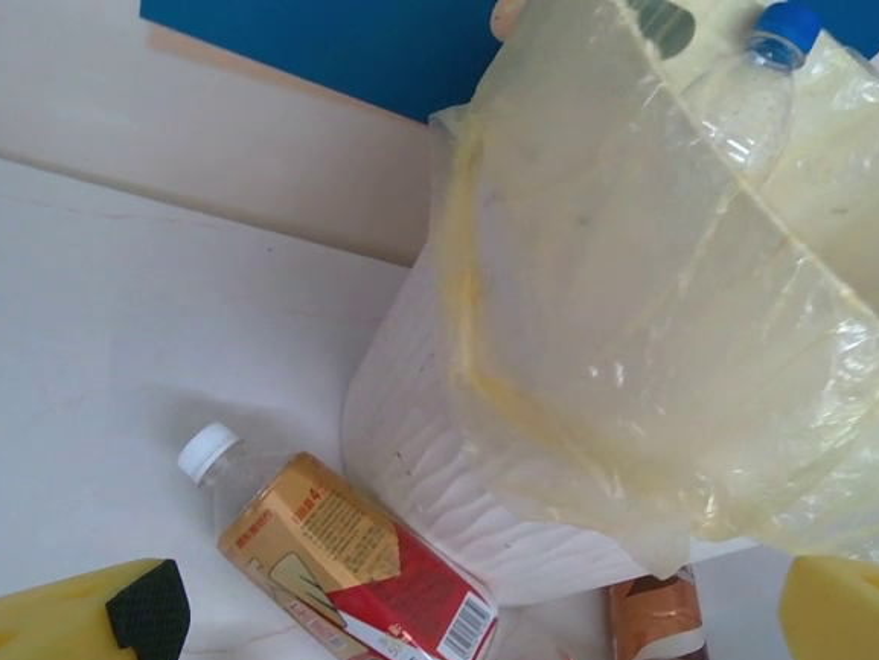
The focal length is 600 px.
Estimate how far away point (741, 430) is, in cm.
15.8
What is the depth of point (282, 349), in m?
0.401
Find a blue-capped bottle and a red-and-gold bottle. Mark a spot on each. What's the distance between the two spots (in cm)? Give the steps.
Blue-capped bottle: pixel (753, 76), depth ≈ 32.9 cm
Red-and-gold bottle: pixel (357, 579), depth ≈ 28.4 cm
Gap in the image plane ≈ 33.6 cm
Depth gap = 32.9 − 28.4 = 4.5 cm
Total distance = √(gap in the image plane² + depth gap²) = √(33.6² + 4.5²) = 33.9 cm
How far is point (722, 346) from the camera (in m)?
0.153
